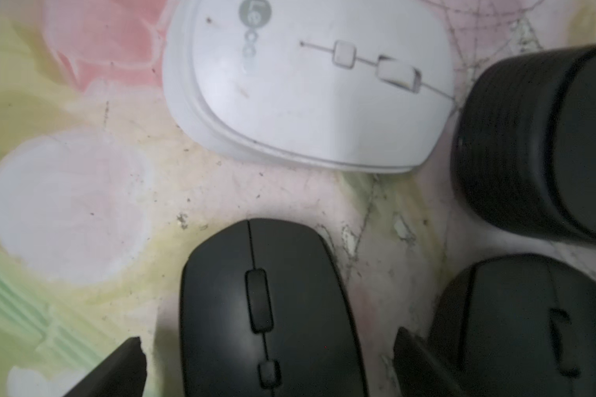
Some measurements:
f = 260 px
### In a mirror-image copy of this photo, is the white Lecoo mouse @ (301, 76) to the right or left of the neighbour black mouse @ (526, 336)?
Right.

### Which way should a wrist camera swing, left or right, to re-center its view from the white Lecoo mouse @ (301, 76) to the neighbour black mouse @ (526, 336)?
Right.

